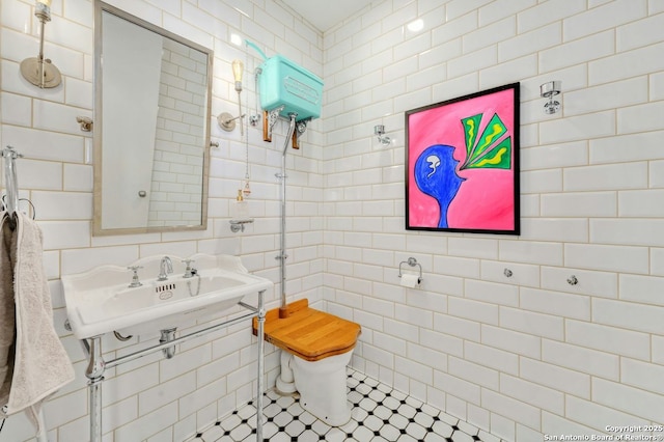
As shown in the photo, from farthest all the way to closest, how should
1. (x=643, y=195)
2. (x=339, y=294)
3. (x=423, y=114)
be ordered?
(x=339, y=294)
(x=423, y=114)
(x=643, y=195)

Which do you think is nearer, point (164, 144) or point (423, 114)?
point (164, 144)

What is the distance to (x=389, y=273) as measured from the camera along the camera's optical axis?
176cm

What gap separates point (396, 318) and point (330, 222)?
813 mm

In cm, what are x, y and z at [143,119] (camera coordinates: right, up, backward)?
(-86, 46, -124)

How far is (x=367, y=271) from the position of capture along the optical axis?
1.87 m

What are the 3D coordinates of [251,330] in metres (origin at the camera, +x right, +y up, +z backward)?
(-0.48, -0.66, -1.64)

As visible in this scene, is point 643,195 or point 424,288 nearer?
point 643,195

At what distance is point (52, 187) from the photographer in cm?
102

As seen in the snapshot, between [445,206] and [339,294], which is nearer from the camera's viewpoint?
[445,206]

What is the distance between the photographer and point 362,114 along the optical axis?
1866 millimetres

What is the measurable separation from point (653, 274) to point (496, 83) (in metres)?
1.01

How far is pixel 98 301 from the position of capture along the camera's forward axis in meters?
1.02

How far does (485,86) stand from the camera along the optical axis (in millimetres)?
1375

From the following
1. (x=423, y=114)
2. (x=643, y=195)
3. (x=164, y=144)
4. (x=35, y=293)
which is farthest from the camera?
(x=423, y=114)

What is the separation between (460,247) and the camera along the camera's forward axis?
1.47 metres

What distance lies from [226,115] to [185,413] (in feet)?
5.16

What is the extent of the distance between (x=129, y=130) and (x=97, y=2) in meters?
0.49

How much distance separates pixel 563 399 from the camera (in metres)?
1.20

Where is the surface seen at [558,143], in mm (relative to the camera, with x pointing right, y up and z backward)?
(987, 336, -1190)

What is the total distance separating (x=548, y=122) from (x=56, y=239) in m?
2.06

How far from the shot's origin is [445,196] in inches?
58.9

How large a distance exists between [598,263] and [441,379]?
0.97m
